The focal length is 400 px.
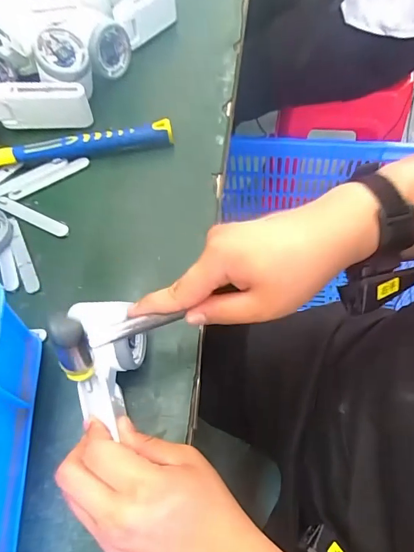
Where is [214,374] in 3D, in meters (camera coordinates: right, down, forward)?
(0.012, 0.151, 0.565)

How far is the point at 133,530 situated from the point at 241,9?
2.272 feet

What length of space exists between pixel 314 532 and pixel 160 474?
13.5 cm

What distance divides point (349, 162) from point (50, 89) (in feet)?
2.36

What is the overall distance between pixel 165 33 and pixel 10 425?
546mm

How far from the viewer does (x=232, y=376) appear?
561 millimetres

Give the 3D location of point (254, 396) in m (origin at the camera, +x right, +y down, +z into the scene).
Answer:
(0.070, 0.180, 0.549)

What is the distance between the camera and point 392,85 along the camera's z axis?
98.0 cm

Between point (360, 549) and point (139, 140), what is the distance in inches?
18.86

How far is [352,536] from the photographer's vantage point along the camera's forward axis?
26.7 centimetres

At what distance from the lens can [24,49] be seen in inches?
21.85

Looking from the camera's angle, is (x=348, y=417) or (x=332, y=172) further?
(x=332, y=172)

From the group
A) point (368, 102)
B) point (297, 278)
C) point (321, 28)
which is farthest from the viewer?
point (368, 102)

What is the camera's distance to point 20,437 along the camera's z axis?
1.053 ft

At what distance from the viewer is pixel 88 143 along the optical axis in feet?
1.68

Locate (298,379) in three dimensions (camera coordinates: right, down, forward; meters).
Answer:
(0.133, 0.151, 0.536)

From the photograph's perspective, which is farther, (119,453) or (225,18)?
(225,18)

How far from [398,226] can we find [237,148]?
77.3cm

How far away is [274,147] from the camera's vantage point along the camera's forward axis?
3.354 feet

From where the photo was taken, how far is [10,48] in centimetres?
57.2

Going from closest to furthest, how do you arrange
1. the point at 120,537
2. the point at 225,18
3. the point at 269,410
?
the point at 120,537, the point at 269,410, the point at 225,18

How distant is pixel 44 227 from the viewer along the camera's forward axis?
1.525ft
